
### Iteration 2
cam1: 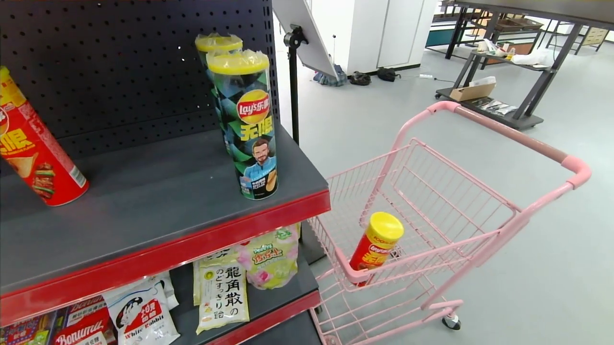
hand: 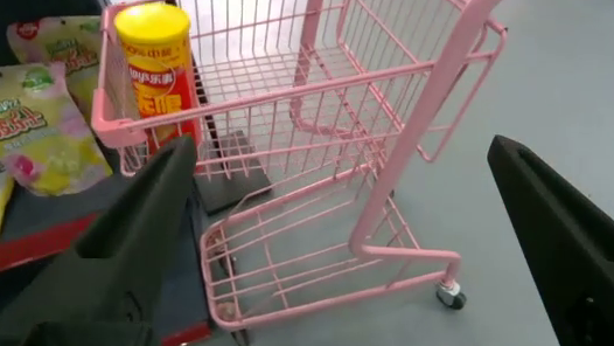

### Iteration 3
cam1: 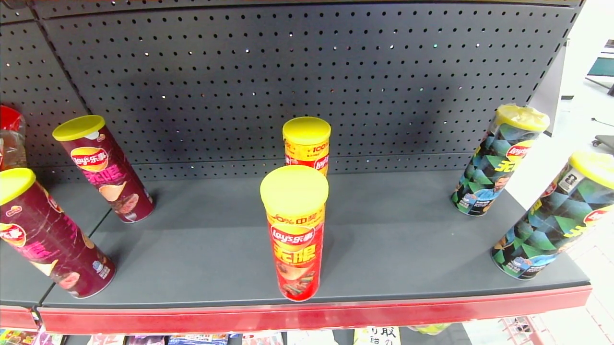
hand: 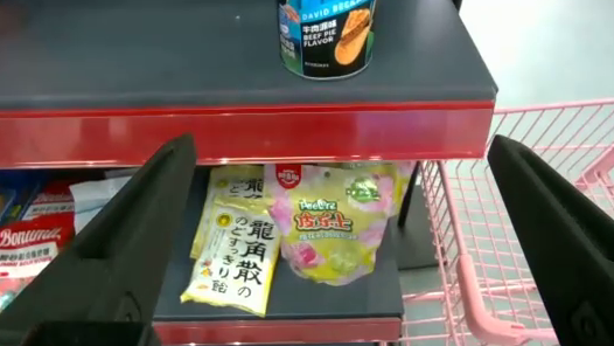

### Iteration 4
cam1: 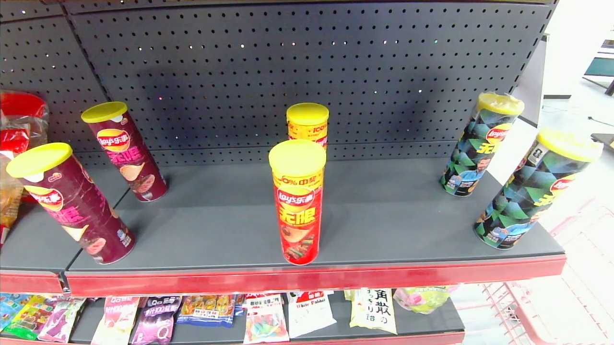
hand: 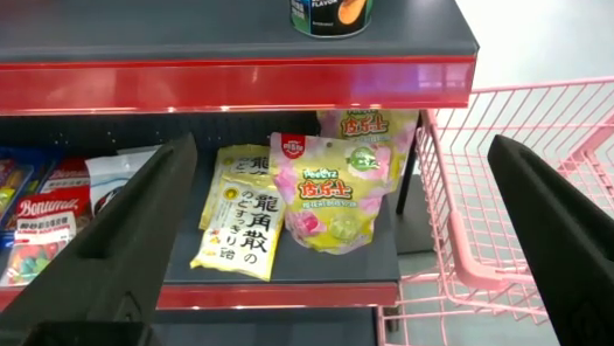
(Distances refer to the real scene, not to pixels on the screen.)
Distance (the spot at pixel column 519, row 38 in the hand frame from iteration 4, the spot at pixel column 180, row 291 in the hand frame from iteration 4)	82.6 inches.
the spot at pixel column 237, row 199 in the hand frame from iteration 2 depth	46.8 inches.
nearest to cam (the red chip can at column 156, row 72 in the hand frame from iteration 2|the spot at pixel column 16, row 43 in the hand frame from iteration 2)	The red chip can at column 156, row 72 in the hand frame from iteration 2.
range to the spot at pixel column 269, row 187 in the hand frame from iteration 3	20.9 inches.
